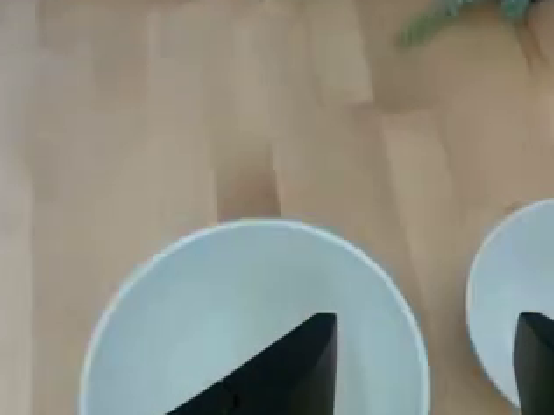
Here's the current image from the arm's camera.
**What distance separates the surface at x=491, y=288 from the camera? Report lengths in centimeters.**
Roughly 36.4 centimeters from the viewpoint.

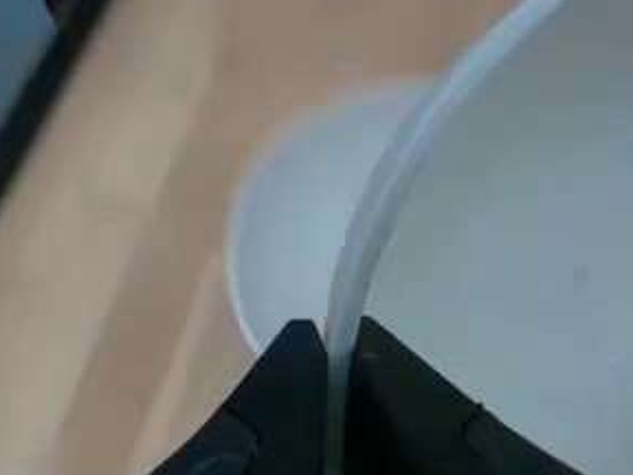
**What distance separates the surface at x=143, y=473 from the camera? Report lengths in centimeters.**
Roughly 38.3 centimeters from the viewpoint.

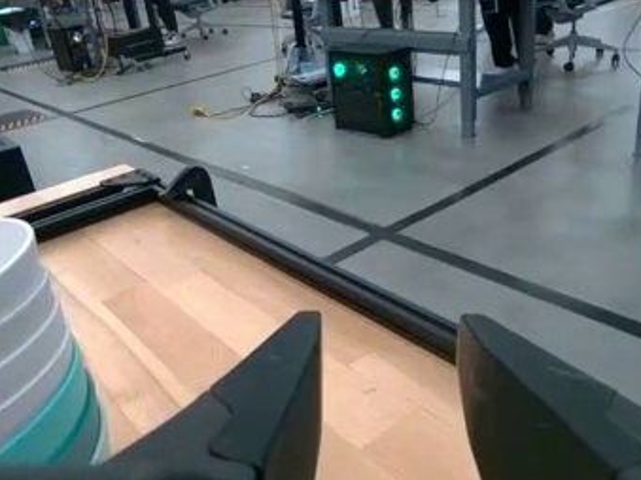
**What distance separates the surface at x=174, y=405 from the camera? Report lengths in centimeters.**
Roughly 43.0 centimeters from the viewpoint.

